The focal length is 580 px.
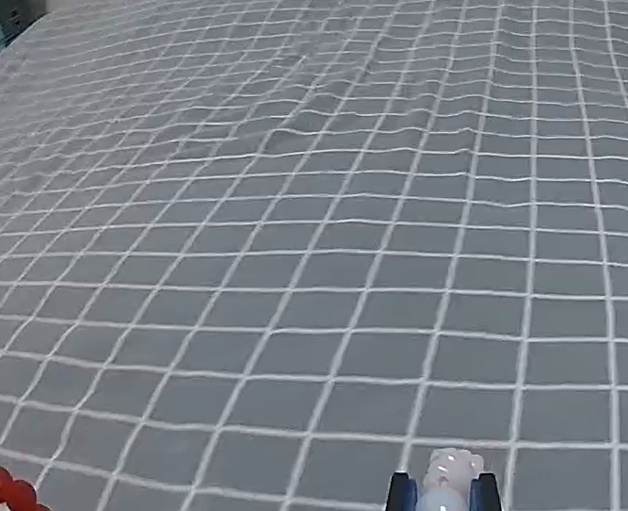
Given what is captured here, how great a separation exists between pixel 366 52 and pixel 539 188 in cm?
35.9

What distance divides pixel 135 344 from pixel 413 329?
0.18 metres

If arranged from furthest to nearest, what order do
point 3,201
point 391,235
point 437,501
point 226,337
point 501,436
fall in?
1. point 3,201
2. point 391,235
3. point 226,337
4. point 501,436
5. point 437,501

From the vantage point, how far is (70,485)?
0.28m

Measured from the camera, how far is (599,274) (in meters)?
0.34

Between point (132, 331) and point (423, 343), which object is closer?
point (423, 343)

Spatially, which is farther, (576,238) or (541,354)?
(576,238)

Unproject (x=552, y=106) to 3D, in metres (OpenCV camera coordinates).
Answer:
(0.232, -0.158, 0.541)

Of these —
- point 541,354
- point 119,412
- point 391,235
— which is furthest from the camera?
point 391,235

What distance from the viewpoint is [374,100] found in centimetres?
59.4

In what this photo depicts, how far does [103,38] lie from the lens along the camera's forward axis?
37.25 inches

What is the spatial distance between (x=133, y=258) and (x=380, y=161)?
0.720ft

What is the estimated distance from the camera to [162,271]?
42.1cm

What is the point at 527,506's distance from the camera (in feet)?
0.73

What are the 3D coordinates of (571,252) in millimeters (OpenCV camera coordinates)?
(170, -5, 361)

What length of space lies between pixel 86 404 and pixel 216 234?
0.556ft

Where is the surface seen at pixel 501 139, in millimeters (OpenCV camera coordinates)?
(164, -109, 501)

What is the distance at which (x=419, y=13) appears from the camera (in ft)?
2.52

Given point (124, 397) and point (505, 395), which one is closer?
point (505, 395)

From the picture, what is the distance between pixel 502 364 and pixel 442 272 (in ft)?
0.28

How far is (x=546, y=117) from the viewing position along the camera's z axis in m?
0.52

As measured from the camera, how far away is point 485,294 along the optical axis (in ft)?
1.11

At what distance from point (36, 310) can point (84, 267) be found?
0.05m
